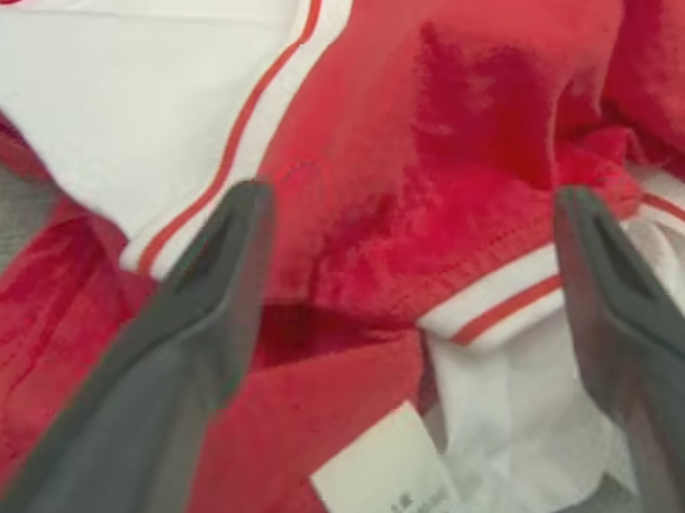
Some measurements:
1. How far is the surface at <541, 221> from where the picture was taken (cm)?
roughly 16.7 cm
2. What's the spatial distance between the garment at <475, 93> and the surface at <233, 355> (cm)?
roughly 9.9 cm
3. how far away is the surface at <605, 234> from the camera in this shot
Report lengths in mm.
roughly 89 mm
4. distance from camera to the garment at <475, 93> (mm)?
roughly 158 mm
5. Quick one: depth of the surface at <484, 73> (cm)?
roughly 15.5 cm
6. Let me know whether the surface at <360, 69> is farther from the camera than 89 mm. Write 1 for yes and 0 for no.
1
